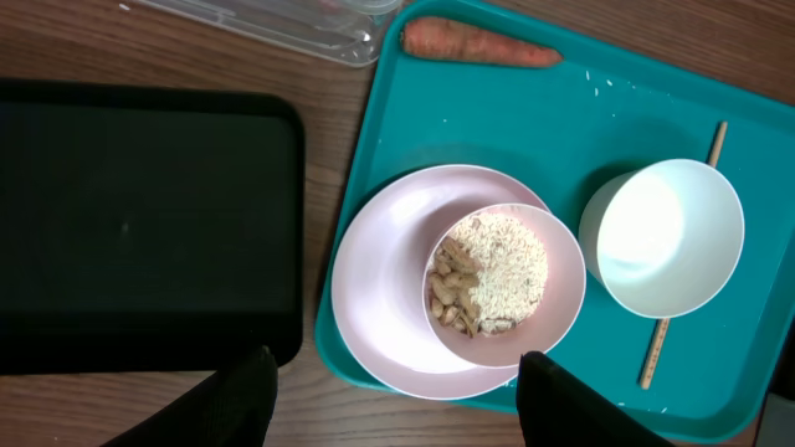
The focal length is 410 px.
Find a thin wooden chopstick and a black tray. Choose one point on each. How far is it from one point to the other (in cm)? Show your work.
Thin wooden chopstick: at (652, 358), depth ≈ 35.8 cm
Black tray: at (153, 173), depth ≈ 28.7 cm
Offset in the image plane ≈ 43.2 cm
Depth offset = 35.8 − 28.7 = 7.1 cm
Total distance = √(offset in the image plane² + depth offset²) = √(43.2² + 7.1²) = 43.8 cm
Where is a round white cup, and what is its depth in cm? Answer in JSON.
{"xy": [661, 224], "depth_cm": 33.6}
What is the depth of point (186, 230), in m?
0.296
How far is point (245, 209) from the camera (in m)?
0.299
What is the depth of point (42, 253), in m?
0.287
